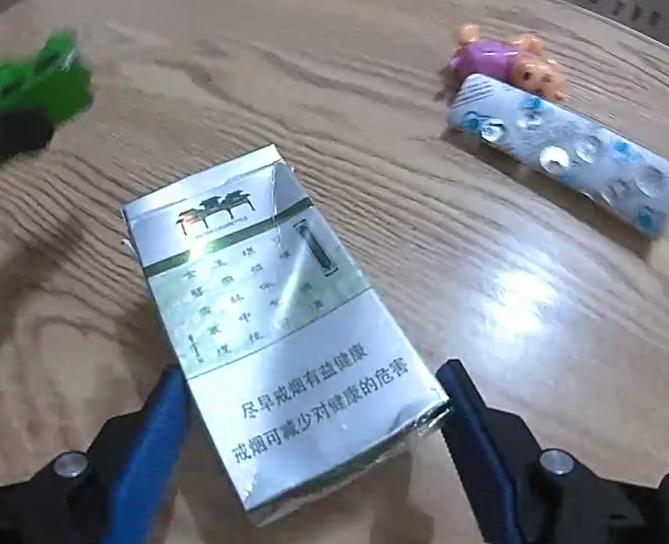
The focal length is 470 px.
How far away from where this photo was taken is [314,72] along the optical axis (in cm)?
23.5

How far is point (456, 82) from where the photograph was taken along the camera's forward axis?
22.4cm

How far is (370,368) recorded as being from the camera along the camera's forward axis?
0.108 meters

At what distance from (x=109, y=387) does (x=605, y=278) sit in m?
0.194

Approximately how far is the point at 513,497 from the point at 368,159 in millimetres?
157

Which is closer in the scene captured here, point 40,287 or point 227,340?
point 227,340

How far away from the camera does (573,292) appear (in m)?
0.160

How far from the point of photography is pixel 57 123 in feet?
0.460

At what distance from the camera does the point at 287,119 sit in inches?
8.52

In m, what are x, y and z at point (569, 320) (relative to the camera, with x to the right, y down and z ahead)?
(0.086, 0.018, 0.154)

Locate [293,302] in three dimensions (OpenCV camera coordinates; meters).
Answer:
(-0.010, 0.008, 0.118)

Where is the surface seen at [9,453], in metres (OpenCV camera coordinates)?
(-0.126, 0.073, 0.139)

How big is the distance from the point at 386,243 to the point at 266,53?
0.493ft

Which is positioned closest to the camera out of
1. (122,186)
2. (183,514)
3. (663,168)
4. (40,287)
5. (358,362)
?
(358,362)

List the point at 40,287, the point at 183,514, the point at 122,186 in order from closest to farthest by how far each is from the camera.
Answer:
1. the point at 183,514
2. the point at 40,287
3. the point at 122,186

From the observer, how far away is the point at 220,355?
0.110 m

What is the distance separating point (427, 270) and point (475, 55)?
0.365ft

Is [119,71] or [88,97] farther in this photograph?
[119,71]

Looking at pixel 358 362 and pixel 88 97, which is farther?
pixel 88 97

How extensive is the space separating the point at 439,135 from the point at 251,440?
0.161 meters

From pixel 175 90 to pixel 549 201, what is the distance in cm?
20.4

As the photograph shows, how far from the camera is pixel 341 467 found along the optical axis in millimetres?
97

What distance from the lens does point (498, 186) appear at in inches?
7.36
